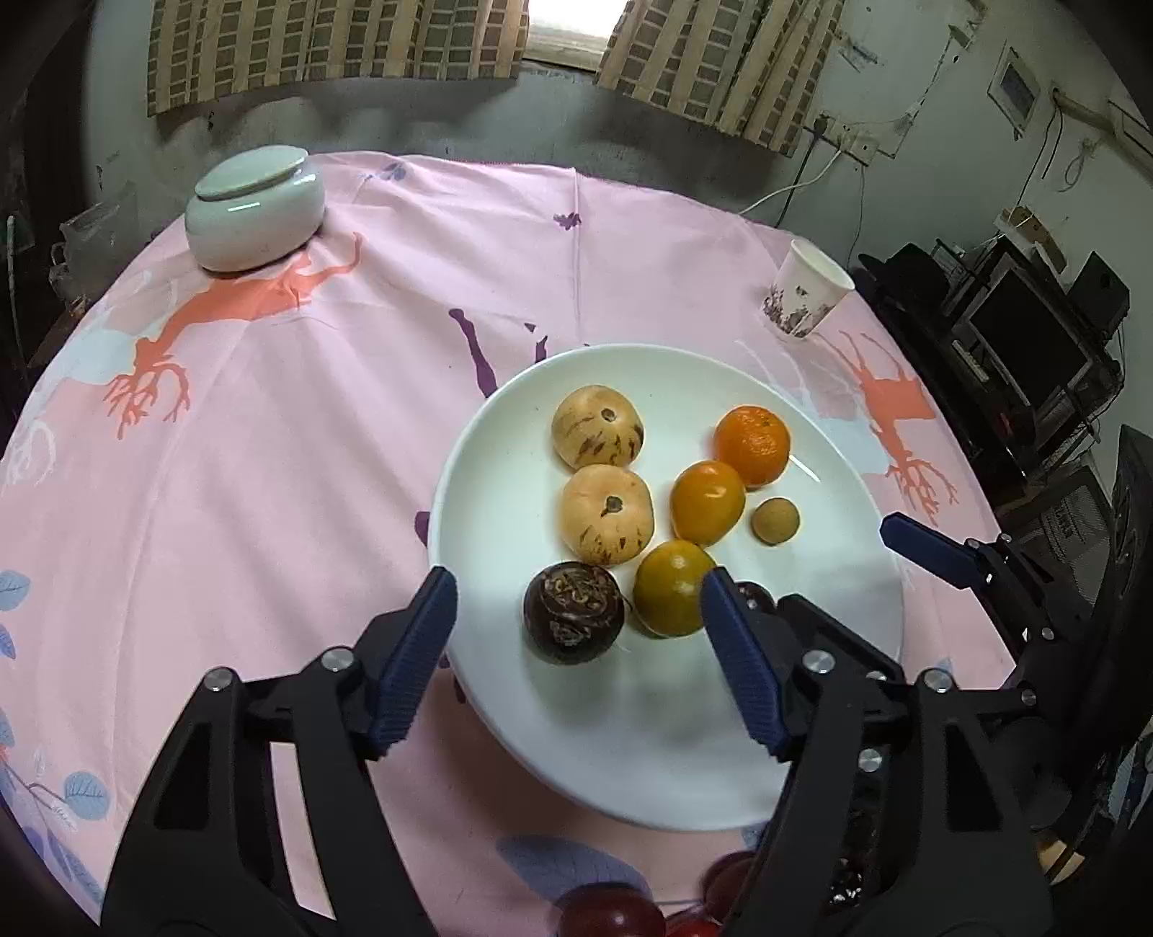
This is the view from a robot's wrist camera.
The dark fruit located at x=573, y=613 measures 1.6 inches across.
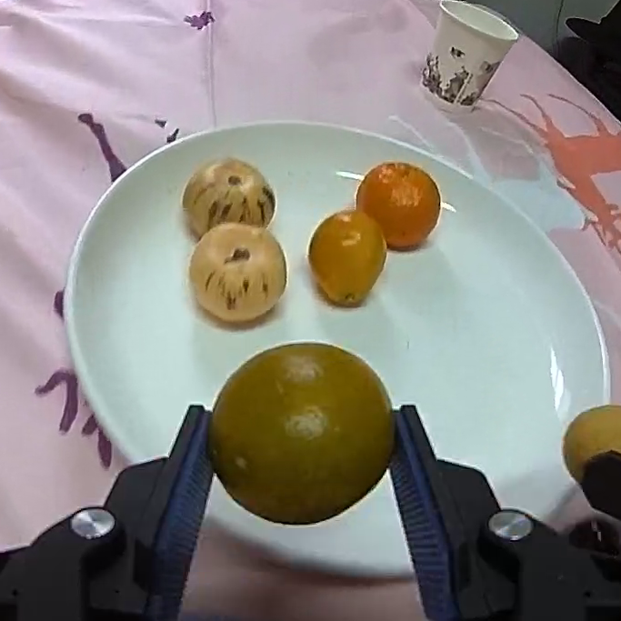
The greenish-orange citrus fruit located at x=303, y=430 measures 1.5 inches across.
